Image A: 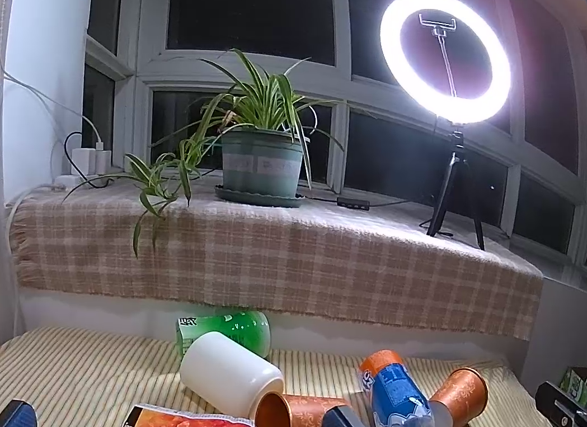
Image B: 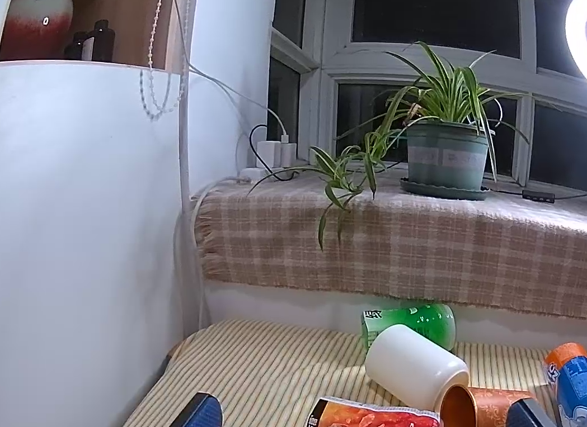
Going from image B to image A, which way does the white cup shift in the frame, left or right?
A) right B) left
B

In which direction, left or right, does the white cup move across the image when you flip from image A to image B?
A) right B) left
A

